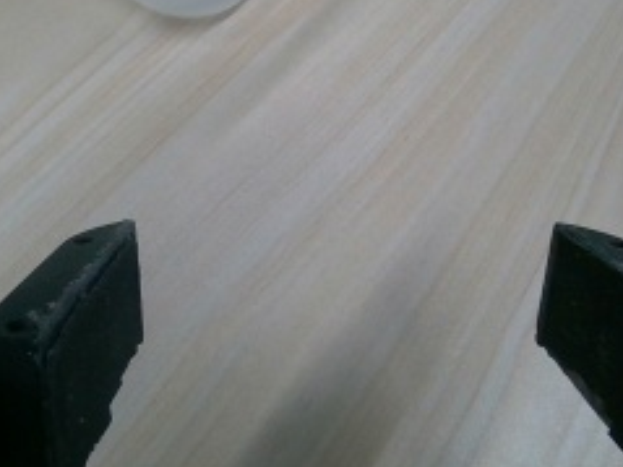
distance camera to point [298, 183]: 16.1 centimetres
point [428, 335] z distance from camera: 14.8 centimetres
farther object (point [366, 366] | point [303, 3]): Point [303, 3]
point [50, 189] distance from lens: 14.9 centimetres
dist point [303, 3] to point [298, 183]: 7.0 centimetres
